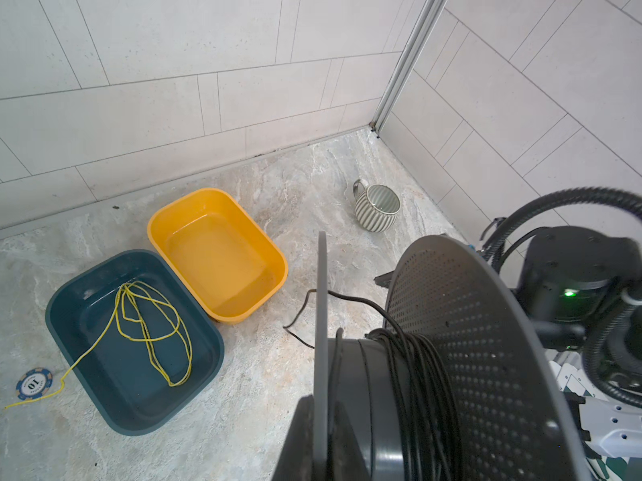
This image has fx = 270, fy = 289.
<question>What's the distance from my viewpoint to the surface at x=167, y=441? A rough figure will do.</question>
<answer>0.37m</answer>
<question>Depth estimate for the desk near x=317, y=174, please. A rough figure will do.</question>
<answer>0.72m</answer>
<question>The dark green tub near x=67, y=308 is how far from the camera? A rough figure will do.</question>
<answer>0.39m</answer>
